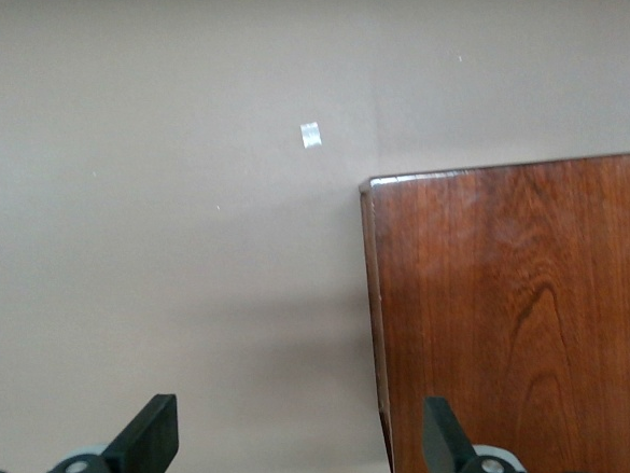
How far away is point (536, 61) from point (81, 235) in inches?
26.74

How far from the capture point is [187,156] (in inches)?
23.19

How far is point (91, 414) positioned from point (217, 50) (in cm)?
56.5

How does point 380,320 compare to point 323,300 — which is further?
point 323,300

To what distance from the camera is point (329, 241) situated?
59.2 cm

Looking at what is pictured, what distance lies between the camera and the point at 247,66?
574 mm

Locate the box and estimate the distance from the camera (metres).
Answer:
(513, 331), 0.386 metres

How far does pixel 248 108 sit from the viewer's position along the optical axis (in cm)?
57.9

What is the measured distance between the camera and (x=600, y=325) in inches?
15.08

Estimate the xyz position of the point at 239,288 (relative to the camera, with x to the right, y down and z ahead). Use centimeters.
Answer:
(-10.8, 7.5, 60.4)

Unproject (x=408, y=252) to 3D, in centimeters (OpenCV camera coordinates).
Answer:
(8.7, 1.5, 38.4)

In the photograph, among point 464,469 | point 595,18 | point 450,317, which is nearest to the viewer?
point 464,469

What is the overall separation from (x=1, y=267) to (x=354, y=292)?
516 mm

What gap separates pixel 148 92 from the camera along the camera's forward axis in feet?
1.912

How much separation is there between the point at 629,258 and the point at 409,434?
26.7cm

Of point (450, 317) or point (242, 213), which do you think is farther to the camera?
point (242, 213)

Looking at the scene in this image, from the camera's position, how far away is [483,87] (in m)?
0.564

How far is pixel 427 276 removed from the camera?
1.263 feet
